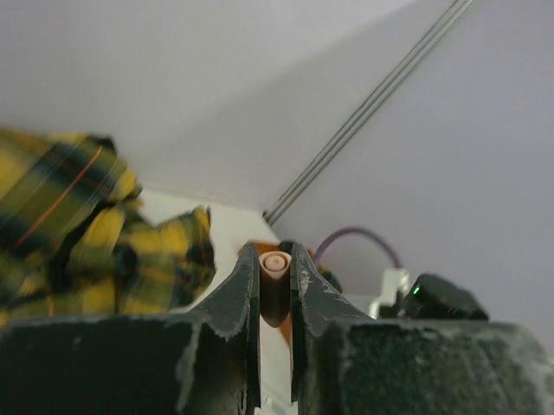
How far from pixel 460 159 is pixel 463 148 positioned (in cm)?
2.8

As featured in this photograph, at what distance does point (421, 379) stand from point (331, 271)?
0.957 meters

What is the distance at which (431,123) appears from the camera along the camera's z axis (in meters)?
0.860

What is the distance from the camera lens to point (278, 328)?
0.691m

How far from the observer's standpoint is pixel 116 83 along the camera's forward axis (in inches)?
21.19

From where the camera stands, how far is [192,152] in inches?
28.96

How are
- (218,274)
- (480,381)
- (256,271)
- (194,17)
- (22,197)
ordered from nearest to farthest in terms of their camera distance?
(480,381) < (256,271) < (22,197) < (194,17) < (218,274)

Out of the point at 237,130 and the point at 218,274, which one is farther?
the point at 237,130

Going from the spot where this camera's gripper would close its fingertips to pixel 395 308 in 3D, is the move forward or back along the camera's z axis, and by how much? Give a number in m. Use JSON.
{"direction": "forward", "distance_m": 0.109}

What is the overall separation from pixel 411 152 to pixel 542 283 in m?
0.407

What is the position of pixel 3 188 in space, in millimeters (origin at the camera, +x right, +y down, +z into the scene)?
(-265, -18, 317)

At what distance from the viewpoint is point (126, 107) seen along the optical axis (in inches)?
22.77

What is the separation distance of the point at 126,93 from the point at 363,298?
51.0 centimetres

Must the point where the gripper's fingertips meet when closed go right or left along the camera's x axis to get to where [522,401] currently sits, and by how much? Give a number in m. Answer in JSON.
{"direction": "right", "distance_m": 0.024}

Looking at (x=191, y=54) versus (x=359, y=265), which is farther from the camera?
(x=359, y=265)

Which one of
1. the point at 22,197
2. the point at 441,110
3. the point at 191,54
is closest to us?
the point at 22,197

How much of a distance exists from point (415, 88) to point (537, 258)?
1.647 feet

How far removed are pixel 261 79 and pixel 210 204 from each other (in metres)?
0.351

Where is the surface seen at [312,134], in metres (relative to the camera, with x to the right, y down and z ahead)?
(0.081, -0.198, 0.923)

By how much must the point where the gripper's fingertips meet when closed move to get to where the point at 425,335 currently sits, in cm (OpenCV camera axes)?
(1.7, -0.6, -11.6)

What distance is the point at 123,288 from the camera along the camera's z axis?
1.330 feet

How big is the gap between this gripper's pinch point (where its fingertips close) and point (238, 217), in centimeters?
79.8

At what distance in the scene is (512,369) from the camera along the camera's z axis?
31 millimetres

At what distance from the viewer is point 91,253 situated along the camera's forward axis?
382mm

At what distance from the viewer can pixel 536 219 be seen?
710mm

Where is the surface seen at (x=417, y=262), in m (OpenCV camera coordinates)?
(0.336, 0.138, 0.835)

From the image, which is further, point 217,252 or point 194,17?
point 217,252
